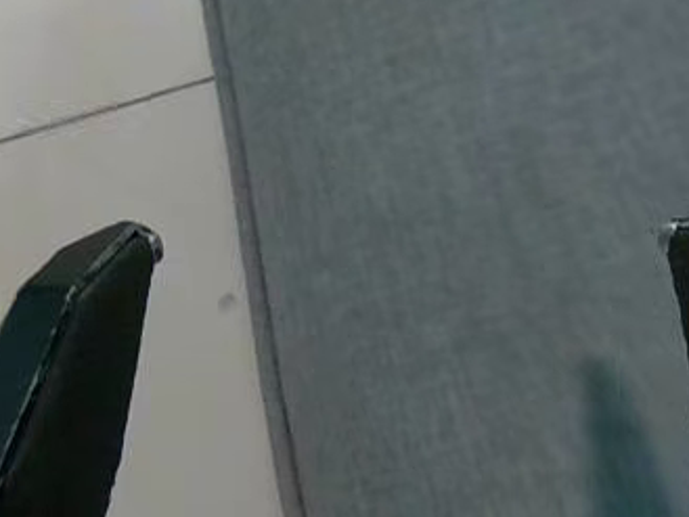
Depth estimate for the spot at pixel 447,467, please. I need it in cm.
17.9
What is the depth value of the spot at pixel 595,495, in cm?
17.0
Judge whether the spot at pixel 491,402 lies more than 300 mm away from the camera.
nope
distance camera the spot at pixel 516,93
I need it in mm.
185
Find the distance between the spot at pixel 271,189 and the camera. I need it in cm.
20.8
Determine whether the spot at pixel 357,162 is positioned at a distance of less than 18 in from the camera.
yep
